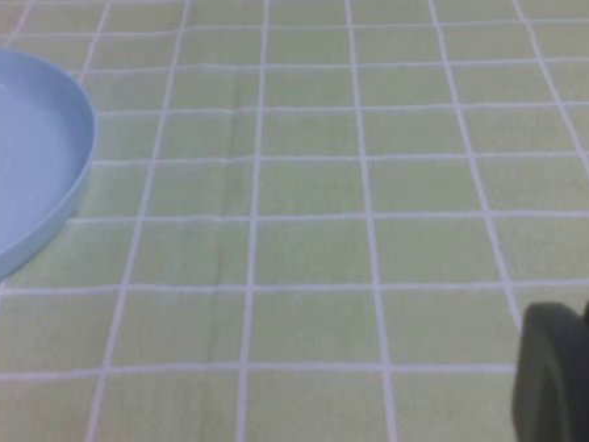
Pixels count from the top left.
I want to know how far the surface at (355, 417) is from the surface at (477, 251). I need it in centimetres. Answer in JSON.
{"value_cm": 8.9}
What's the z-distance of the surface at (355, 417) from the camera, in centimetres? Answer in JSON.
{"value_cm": 25.2}
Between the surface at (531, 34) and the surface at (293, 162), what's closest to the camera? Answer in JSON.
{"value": "surface at (293, 162)"}
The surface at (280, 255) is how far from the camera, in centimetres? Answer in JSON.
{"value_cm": 30.2}
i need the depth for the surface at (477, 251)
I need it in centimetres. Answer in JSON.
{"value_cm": 30.5}
